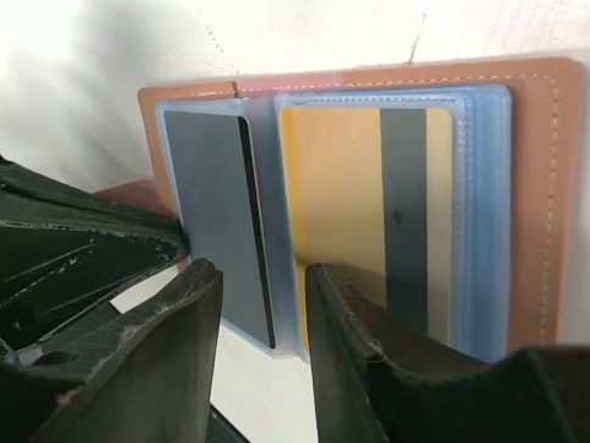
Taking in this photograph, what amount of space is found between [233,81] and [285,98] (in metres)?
0.026

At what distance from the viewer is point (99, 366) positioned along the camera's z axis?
0.219 feet

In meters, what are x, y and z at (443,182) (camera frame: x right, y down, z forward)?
(0.036, -0.010, 0.119)

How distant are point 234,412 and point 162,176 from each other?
120 millimetres

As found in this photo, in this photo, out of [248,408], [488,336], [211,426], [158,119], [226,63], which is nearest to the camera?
[488,336]

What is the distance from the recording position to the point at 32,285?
0.180 meters

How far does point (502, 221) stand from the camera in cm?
11.5

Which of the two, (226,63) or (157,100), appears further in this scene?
(157,100)

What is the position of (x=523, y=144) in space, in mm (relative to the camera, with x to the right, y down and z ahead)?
(52, -18, 111)

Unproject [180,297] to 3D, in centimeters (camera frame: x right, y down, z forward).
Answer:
(-2.5, 1.7, 10.5)

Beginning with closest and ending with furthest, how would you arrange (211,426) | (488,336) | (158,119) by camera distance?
(488,336) < (158,119) < (211,426)

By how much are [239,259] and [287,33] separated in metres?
0.081

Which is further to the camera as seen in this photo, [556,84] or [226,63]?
[226,63]

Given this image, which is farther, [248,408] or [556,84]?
[248,408]

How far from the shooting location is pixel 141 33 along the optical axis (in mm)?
187

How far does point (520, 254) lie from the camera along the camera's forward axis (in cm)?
11.8

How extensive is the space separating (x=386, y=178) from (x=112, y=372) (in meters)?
0.088

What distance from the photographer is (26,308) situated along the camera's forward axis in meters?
0.182

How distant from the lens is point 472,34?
4.46 inches

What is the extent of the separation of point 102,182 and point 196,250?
0.265 ft

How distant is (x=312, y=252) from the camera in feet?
0.507

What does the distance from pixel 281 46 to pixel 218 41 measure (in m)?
0.028

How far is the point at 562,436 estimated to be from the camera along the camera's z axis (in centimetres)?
3.1
